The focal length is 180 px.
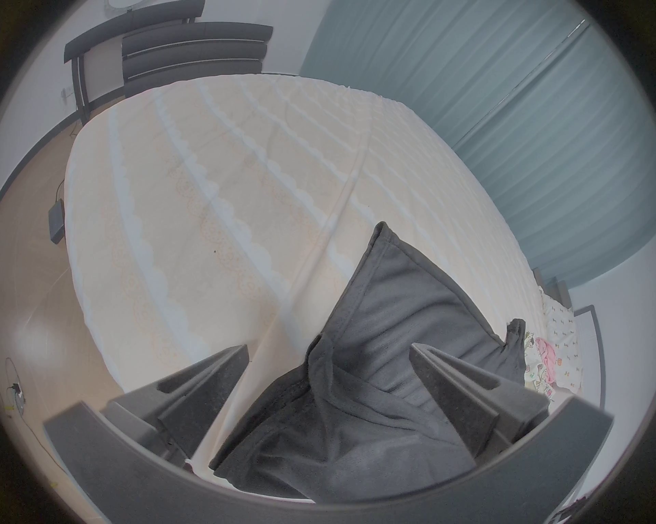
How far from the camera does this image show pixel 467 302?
229mm

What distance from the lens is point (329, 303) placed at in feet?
0.493

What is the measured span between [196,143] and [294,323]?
230 mm

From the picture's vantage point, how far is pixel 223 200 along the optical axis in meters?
0.145

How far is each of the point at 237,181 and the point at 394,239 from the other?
0.600ft

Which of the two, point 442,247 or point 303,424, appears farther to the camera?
point 442,247

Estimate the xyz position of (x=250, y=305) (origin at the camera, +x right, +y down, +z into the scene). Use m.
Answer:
(-0.057, 0.032, 0.124)

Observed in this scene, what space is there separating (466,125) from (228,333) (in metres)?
1.706

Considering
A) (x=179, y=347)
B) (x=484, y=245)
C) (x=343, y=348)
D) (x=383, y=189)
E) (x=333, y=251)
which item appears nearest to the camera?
(x=179, y=347)

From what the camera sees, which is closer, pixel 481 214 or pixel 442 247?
pixel 442 247

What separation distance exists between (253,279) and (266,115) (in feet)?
0.899

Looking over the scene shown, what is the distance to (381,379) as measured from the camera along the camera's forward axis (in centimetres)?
13.7

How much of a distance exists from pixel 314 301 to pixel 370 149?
0.309 meters

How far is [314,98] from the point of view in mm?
324

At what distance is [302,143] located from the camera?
0.229m

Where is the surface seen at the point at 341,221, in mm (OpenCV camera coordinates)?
(16, -45, 193)

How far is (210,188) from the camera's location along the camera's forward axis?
0.144 m

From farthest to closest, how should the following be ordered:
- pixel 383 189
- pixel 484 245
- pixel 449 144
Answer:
pixel 449 144 > pixel 484 245 > pixel 383 189

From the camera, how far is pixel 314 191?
0.641 ft

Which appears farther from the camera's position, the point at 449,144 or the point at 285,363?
the point at 449,144

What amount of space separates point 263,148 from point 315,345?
229 millimetres

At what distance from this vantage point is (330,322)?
0.460ft

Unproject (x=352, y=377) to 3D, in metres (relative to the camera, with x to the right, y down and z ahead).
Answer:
(0.020, 0.094, 0.128)
